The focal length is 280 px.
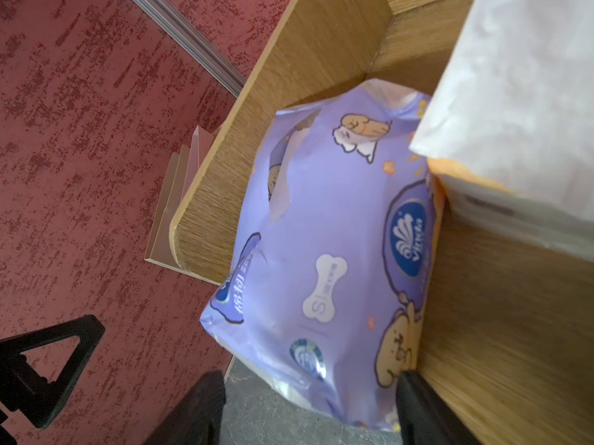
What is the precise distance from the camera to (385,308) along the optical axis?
98 mm

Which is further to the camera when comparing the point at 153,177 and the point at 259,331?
the point at 153,177

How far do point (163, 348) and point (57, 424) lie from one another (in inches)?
7.83

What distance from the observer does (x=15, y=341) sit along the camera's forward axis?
0.635ft

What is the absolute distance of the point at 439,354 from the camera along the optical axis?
0.12m

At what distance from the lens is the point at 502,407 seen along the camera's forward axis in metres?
0.10

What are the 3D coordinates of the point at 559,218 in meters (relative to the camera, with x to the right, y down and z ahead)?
(0.074, -0.001, 0.076)

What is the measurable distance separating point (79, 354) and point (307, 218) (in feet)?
0.66

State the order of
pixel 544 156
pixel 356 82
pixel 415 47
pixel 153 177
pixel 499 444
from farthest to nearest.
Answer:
1. pixel 153 177
2. pixel 356 82
3. pixel 415 47
4. pixel 499 444
5. pixel 544 156

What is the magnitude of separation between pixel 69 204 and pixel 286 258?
559 mm

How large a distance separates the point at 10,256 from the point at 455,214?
0.63 m

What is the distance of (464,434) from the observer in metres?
0.06

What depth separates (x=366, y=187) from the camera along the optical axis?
10.8 centimetres

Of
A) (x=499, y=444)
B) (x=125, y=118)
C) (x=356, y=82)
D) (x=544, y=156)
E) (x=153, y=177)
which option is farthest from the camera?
(x=153, y=177)

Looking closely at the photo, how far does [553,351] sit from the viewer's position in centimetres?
9.7

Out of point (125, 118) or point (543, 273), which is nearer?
point (543, 273)

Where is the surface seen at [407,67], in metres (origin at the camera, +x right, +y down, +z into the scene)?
(0.081, -0.106, 0.206)

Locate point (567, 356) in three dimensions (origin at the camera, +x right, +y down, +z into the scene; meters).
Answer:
(0.095, 0.044, 0.094)

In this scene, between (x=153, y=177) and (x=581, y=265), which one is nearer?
(x=581, y=265)

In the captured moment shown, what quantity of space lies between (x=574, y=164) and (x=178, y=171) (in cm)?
53.7

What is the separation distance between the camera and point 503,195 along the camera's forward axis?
8.7 cm

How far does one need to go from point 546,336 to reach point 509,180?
65mm

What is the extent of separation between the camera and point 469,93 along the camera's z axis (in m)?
0.09
